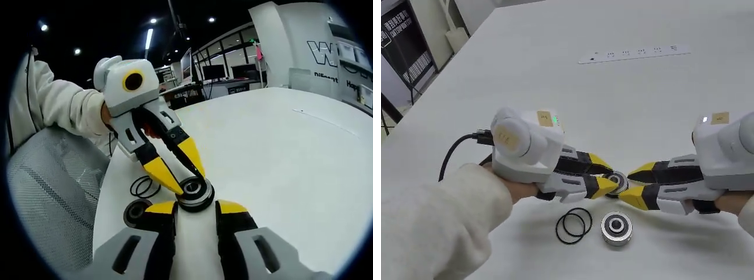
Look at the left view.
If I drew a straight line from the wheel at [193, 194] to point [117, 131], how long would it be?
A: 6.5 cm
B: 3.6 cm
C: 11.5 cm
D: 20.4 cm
C
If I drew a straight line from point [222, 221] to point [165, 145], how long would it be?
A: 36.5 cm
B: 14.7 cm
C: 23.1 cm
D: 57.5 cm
C
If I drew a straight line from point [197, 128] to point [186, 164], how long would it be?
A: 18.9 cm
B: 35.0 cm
A
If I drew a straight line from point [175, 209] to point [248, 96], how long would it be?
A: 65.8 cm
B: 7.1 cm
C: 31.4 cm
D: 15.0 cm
A
